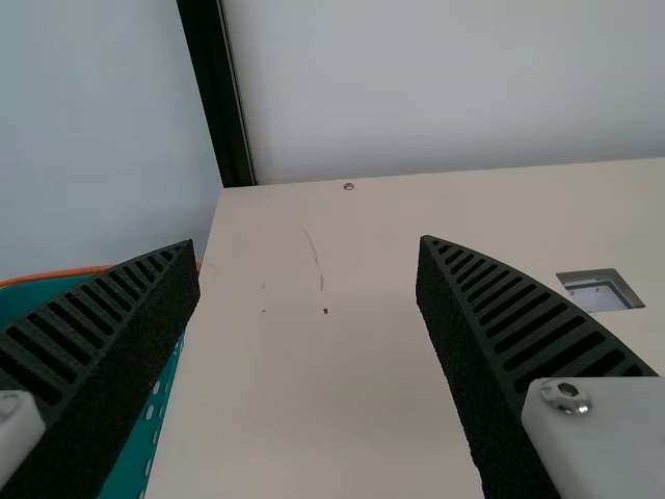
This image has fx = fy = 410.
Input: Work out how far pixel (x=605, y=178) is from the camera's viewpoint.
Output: 52.2 centimeters
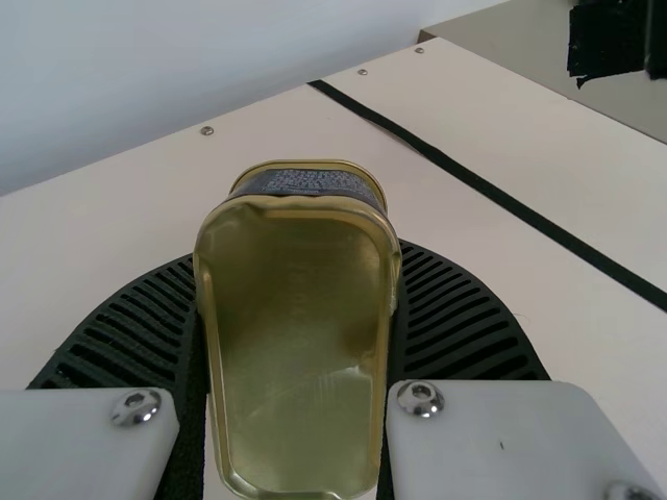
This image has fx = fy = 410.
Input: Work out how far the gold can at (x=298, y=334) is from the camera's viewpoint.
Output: 10.5 centimeters
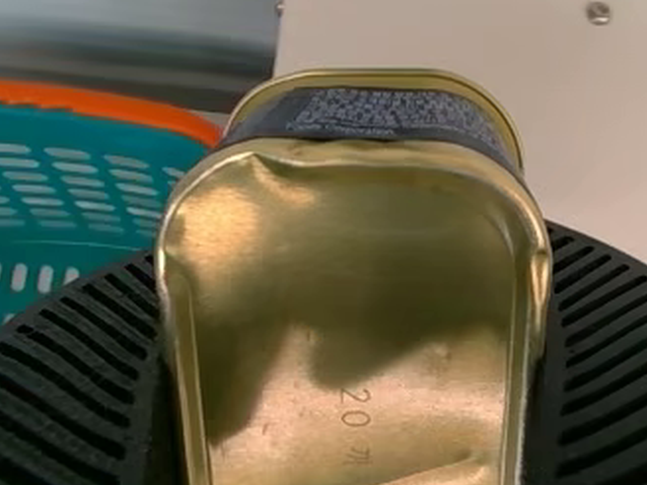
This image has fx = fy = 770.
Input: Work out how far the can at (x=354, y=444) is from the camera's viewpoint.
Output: 10.5 centimeters
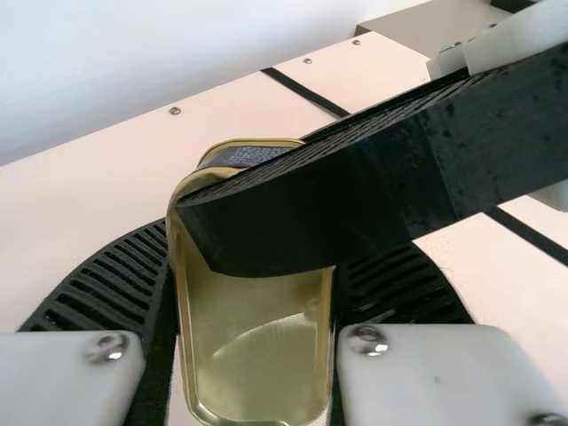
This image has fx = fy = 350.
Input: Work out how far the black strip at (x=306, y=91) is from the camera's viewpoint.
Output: 52.4 centimeters
